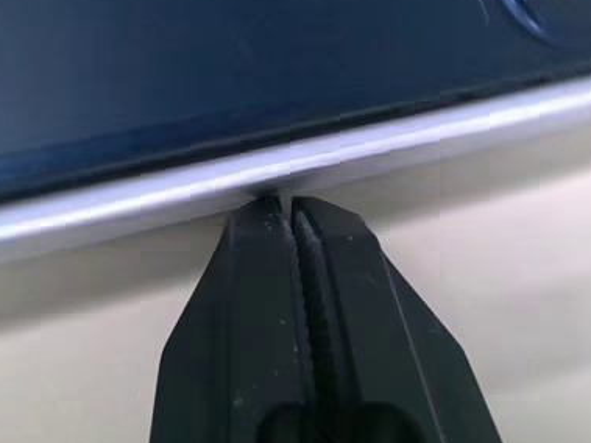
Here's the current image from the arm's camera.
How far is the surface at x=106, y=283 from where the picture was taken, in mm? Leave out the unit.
95
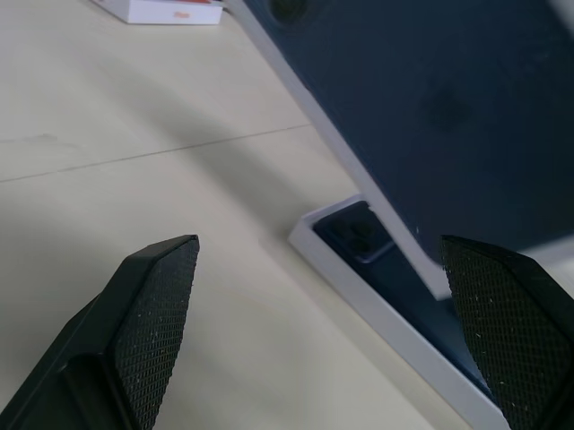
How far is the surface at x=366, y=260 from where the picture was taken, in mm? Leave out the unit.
210
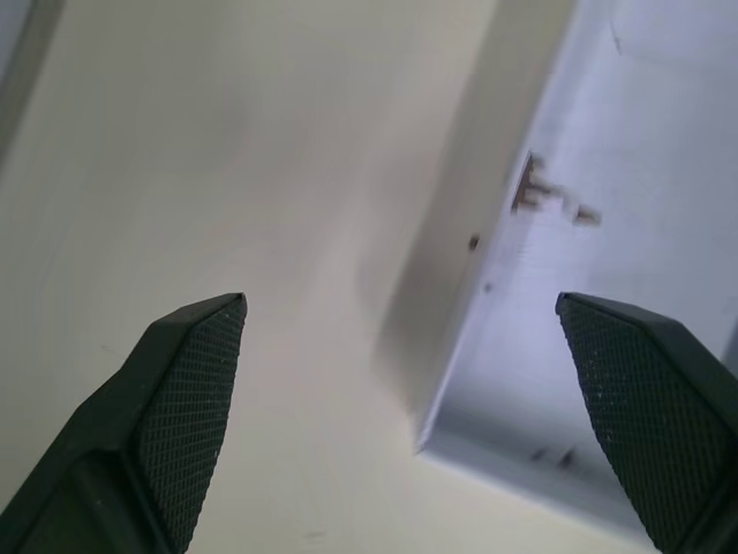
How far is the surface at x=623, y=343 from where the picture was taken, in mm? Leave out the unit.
79
